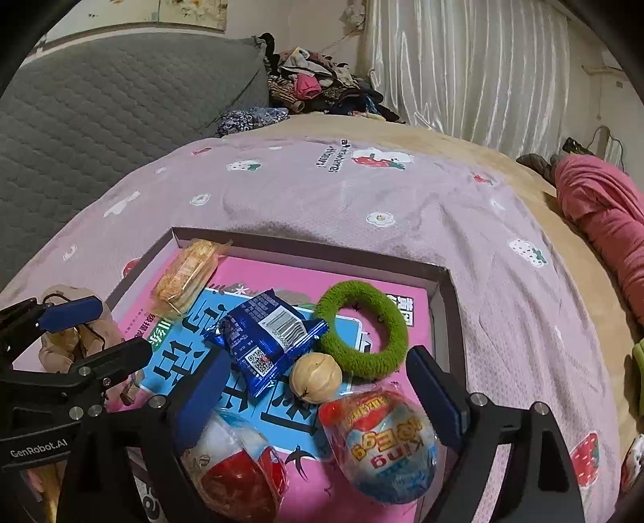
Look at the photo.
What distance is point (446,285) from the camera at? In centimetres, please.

About 19.9 cm.

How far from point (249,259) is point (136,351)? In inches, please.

About 6.3 in.

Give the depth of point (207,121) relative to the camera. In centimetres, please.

About 79.6 cm.

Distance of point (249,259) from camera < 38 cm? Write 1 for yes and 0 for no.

1

